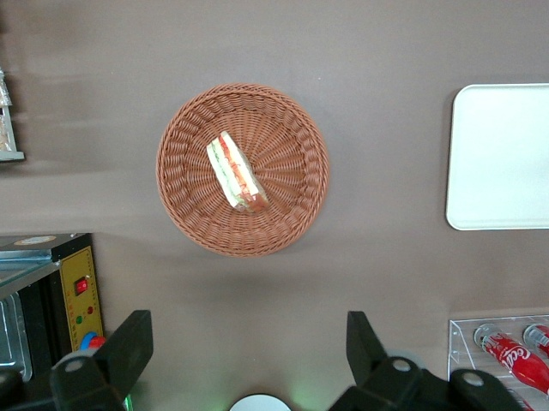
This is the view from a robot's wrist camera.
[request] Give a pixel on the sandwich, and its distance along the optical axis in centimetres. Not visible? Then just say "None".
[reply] column 236, row 171, 51.7 cm
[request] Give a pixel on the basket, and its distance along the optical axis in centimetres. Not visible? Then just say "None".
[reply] column 296, row 210, 60.2 cm
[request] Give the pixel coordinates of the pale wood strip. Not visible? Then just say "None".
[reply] None
